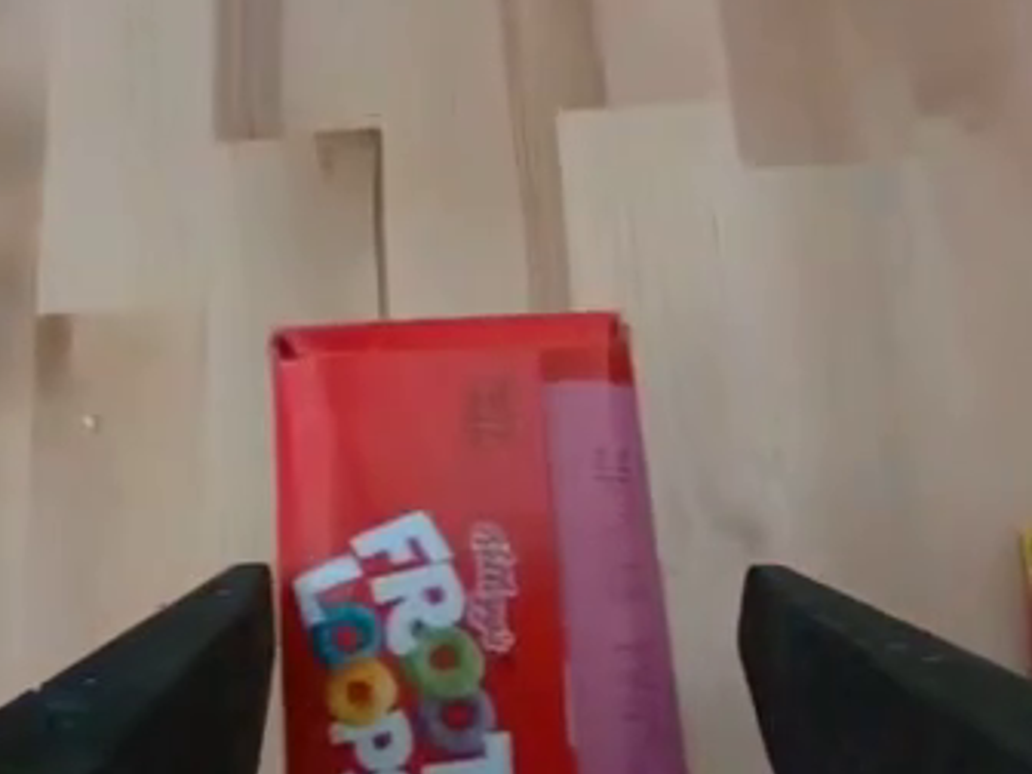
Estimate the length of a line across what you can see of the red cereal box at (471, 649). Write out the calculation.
Actual size ≈ 3.8 cm
Edges: (284, 655), (668, 643)
Size in the image = √((668 - 284)² + (655 - 643)²) = 384 px
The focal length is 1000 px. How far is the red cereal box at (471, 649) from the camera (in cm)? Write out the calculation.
Depth = focal length × actual size / size in the image = 1000 × 3.8 / 384 = 9.9 cm
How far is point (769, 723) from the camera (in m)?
0.099
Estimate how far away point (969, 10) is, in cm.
24.5
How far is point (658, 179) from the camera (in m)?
0.241
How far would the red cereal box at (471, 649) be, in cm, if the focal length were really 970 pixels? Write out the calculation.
Depth = focal length × actual size / size in the image = 970 × 3.8 / 384 = 9.6 cm
